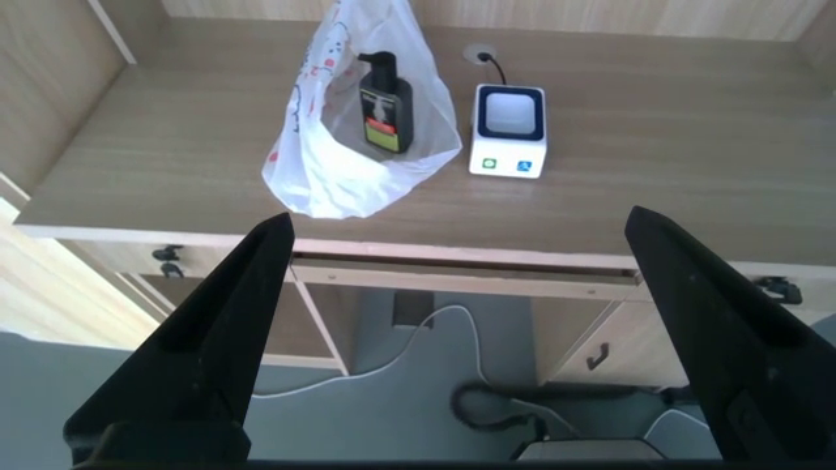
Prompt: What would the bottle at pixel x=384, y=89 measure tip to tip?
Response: Roughly 5.1in

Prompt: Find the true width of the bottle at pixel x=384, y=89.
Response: Roughly 2.6in

